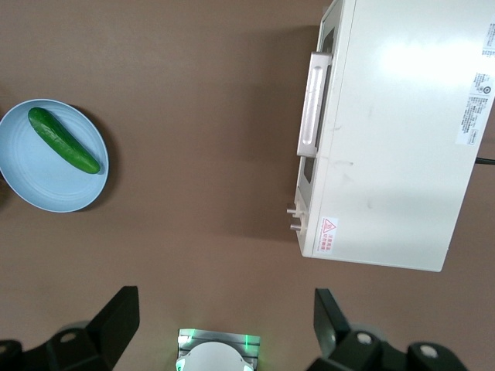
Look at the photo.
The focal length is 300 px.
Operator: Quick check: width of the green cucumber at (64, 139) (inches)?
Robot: 1.7 in
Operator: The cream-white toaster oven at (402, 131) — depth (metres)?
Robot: 0.376 m
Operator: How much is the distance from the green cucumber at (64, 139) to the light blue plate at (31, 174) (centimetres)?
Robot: 12.9 cm
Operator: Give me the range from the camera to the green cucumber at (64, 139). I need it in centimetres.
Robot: 56.3 cm
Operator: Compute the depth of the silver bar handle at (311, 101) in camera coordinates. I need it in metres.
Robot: 0.388 m
